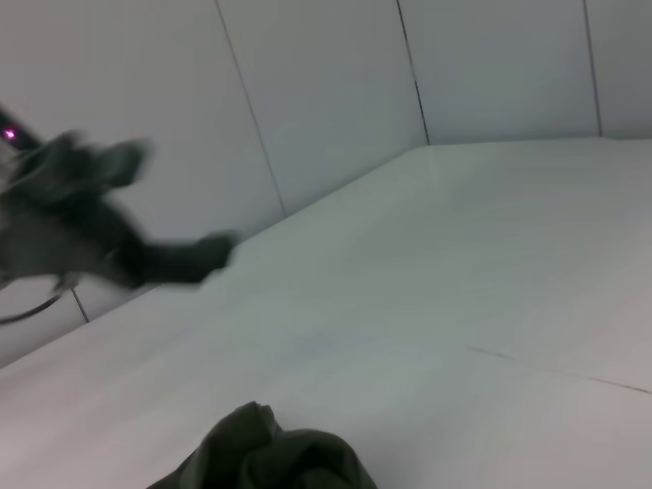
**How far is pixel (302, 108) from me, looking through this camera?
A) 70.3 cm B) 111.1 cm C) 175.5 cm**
B

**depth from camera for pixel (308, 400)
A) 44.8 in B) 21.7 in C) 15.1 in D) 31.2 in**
B

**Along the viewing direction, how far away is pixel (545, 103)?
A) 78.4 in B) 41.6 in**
B

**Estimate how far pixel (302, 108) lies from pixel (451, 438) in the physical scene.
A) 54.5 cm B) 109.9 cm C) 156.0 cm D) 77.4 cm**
D

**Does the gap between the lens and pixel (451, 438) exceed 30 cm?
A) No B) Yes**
B

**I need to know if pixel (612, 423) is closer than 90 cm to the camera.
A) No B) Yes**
B

